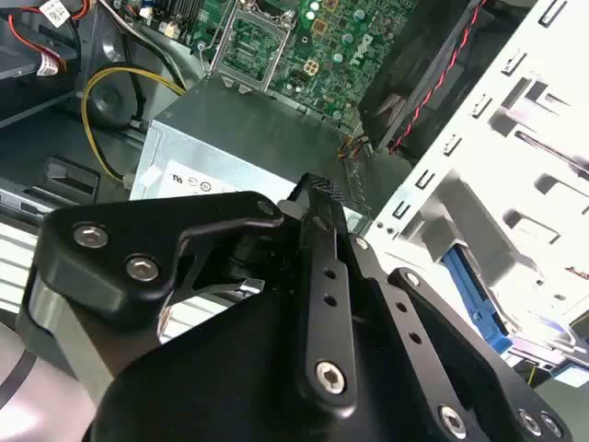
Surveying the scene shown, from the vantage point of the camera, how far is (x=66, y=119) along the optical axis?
332mm

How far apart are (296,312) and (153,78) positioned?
28.5 cm

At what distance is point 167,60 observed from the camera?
12.22 inches

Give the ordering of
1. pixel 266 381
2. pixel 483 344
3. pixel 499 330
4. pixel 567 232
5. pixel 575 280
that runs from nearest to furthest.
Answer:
pixel 266 381, pixel 483 344, pixel 499 330, pixel 567 232, pixel 575 280

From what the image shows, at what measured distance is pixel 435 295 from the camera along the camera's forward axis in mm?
111

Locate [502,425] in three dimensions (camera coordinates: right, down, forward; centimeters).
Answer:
(4.5, 4.4, 7.7)

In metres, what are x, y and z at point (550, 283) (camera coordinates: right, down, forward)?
(0.325, 0.080, 0.455)

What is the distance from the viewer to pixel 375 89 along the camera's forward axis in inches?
10.01

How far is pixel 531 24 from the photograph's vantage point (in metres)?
0.154

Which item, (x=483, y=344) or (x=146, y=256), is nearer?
(x=146, y=256)

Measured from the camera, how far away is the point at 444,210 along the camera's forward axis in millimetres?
397

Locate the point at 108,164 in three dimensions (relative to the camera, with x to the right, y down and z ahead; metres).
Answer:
(-0.152, -0.045, 0.298)

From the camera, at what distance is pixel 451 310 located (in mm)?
107

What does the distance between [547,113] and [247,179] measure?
297 millimetres

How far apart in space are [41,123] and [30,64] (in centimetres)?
6.1

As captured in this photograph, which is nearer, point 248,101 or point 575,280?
point 248,101

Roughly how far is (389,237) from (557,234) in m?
0.292

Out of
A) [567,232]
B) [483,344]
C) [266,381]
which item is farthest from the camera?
[567,232]

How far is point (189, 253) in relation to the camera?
0.298ft

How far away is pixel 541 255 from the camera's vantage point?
16.57 inches

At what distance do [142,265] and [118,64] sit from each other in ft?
0.923

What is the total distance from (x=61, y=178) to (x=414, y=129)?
0.704 ft

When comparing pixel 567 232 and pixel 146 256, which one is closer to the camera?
pixel 146 256
